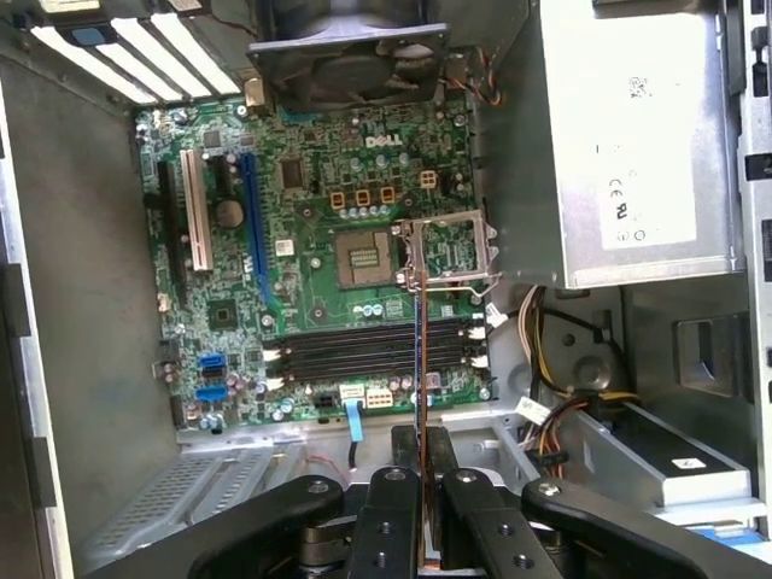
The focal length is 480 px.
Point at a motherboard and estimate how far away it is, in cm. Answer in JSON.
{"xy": [291, 220], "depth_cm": 35.1}
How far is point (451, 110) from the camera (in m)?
0.345
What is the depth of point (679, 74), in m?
0.207
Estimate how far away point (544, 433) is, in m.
0.331
